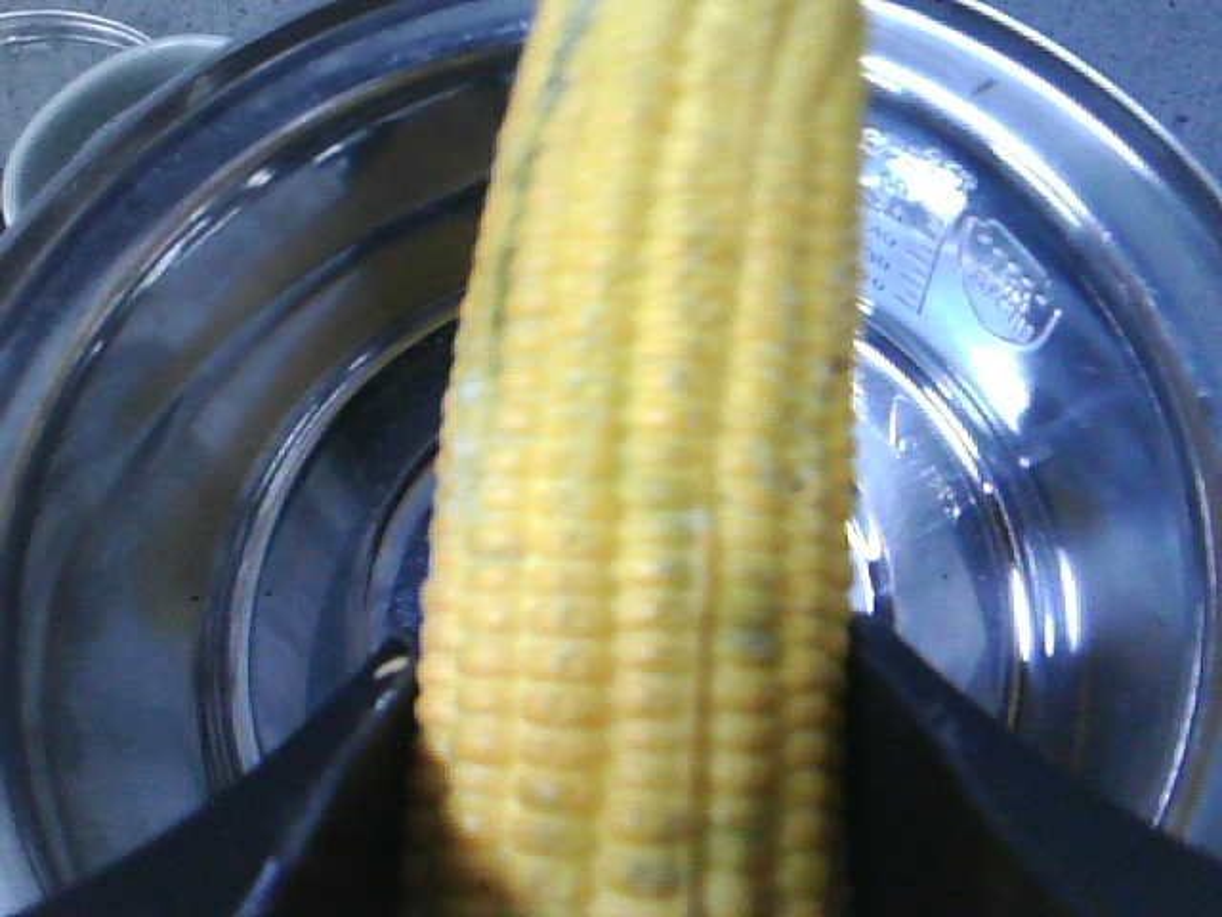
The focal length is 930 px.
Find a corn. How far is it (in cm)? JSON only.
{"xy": [638, 583], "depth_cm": 9.2}
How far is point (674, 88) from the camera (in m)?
0.104
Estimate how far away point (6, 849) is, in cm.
14.1
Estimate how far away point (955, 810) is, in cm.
7.7
